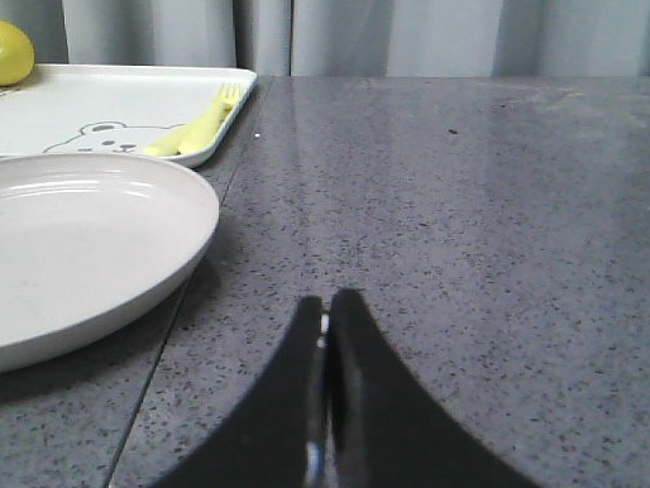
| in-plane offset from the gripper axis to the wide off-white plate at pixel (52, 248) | 14.9 cm left; 8.5 cm down |
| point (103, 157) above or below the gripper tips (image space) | above |
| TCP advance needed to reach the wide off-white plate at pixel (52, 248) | 19.8 cm |
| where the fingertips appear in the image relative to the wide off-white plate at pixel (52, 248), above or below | below |
